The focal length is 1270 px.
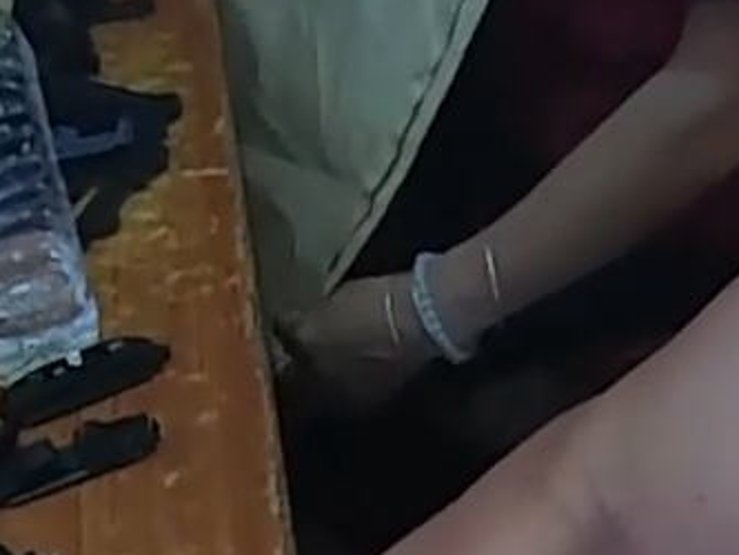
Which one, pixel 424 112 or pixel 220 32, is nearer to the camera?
pixel 424 112

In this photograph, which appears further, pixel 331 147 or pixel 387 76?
pixel 331 147

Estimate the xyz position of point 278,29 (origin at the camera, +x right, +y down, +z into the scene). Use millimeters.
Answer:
(-67, -182, 931)

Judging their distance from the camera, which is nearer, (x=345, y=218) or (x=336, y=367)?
(x=336, y=367)

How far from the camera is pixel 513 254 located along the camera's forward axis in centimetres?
71.0

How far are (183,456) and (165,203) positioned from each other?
184 mm

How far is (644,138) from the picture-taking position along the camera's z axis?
25.87 inches

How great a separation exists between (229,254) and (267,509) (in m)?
0.165

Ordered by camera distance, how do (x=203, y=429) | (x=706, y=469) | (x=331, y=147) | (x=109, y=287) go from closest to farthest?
(x=706, y=469)
(x=203, y=429)
(x=109, y=287)
(x=331, y=147)

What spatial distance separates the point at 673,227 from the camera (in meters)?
0.693

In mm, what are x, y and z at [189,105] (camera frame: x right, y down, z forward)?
(-112, -107, 787)

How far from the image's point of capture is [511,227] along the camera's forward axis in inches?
27.85

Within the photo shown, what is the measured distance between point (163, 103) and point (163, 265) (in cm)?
12.6

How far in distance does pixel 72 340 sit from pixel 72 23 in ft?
1.057

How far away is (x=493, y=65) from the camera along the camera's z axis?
2.275 ft

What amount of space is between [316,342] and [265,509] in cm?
23.5

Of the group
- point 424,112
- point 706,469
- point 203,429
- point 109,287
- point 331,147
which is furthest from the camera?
point 331,147

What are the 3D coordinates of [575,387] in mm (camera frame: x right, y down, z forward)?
(138, 74, 873)

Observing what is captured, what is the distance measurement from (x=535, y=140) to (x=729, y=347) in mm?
379

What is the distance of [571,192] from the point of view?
2.252ft

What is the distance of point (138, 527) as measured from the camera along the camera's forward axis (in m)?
0.537

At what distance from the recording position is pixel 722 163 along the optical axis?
2.154ft

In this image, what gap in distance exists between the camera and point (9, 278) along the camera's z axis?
0.603 metres
